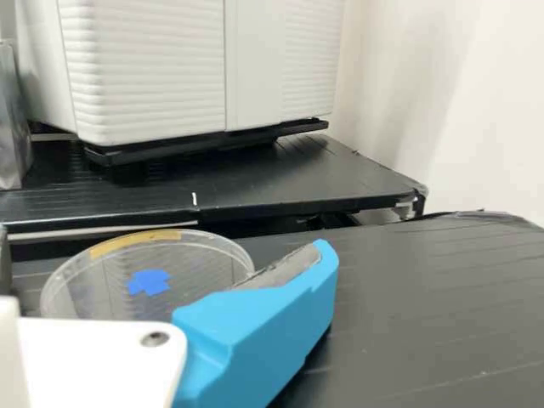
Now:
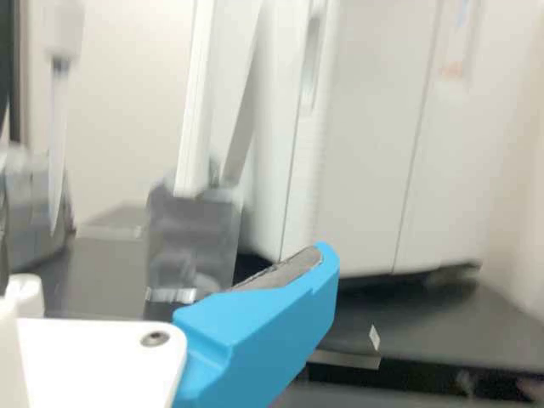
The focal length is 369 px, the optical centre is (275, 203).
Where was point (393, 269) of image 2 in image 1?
[225, 127]
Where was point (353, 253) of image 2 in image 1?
[168, 111]
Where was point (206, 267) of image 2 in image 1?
out of view
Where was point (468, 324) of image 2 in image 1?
[301, 171]
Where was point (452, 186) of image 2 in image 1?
[281, 25]
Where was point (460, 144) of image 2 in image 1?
out of view
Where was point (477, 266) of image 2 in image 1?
[324, 121]
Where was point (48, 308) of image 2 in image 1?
out of view
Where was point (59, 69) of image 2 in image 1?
out of view
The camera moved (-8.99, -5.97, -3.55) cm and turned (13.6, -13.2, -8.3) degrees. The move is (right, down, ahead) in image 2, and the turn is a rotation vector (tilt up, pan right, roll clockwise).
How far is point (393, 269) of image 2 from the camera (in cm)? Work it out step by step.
Match in image 1: (225, 127)
Lens distortion: small
Corrected for the turn = (225, 127) rotated by (-13.6, 13.2, 8.3) degrees = (316, 216)
Disparity in x = 316 - 393 = -77 px
Pixels from centre = 316 - 275 = 41 px
Depth = (focal length * move right - pixels from centre * move ahead) / disparity = (369 * (-8.99) - 41 * (-3.55)) / (-77) = (-3317.31 - (-145.55)) / (-77) = -3171.76 / (-77) = 41.2 cm
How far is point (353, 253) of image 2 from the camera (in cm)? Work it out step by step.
Match in image 1: (168, 111)
Lens distortion: small
Corrected for the turn = (168, 111) rotated by (-13.6, 13.2, 8.3) degrees = (265, 195)
Disparity in x = 265 - 353 = -88 px
Pixels from centre = 265 - 275 = -10 px
Depth = (focal length * move right - pixels from centre * move ahead) / disparity = (369 * (-8.99) - (-10) * (-3.55)) / (-88) = (-3317.31 - 35.5) / (-88) = -3352.81 / (-88) = 38.1 cm
